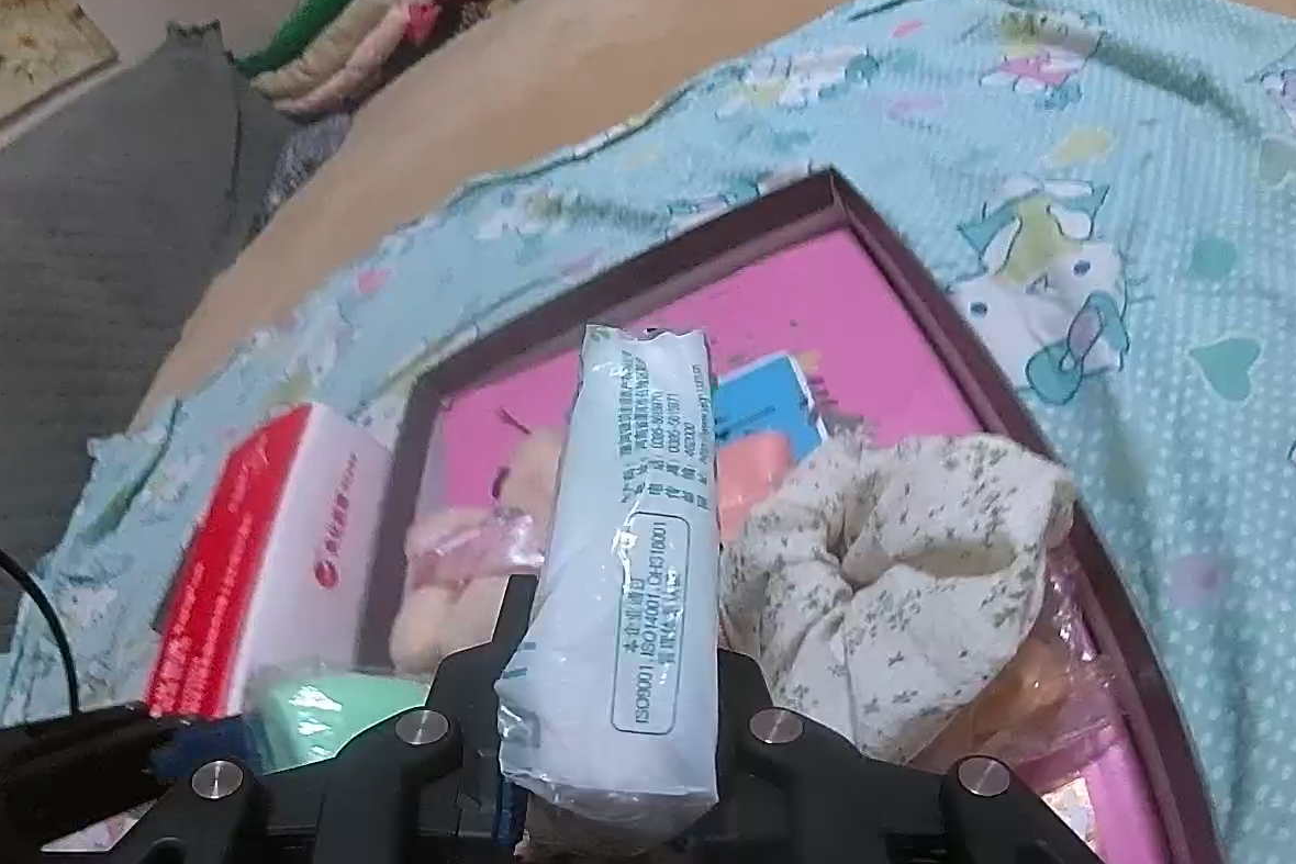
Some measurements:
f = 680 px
The tissue pack at (x=632, y=571) appears at a camera distance of 80 millimetres.
In reality, the tissue pack at (x=632, y=571) is 22 millimetres wide.
